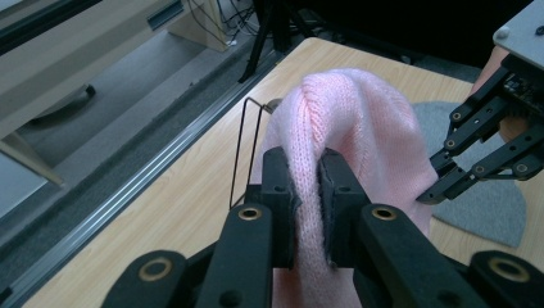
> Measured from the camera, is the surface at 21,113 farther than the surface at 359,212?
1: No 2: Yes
2
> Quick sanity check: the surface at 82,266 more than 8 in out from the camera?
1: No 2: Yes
2
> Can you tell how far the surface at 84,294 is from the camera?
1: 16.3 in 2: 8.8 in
1
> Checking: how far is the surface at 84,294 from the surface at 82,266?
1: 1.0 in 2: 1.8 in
2
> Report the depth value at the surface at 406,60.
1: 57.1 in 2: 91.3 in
1
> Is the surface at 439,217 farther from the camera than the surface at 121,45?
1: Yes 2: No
2
